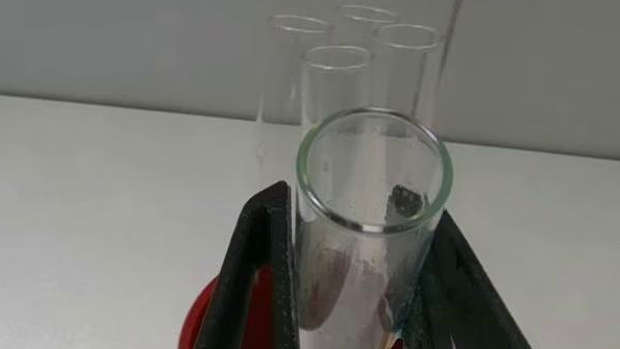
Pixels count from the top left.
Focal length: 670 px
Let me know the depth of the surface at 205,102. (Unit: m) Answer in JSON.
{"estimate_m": 0.39}
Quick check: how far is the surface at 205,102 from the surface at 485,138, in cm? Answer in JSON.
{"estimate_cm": 16}
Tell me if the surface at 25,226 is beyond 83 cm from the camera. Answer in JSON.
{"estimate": false}
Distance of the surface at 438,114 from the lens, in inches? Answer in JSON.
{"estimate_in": 15}
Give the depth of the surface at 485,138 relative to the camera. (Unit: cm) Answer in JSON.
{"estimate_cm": 39}
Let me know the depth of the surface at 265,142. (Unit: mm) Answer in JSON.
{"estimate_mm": 383}
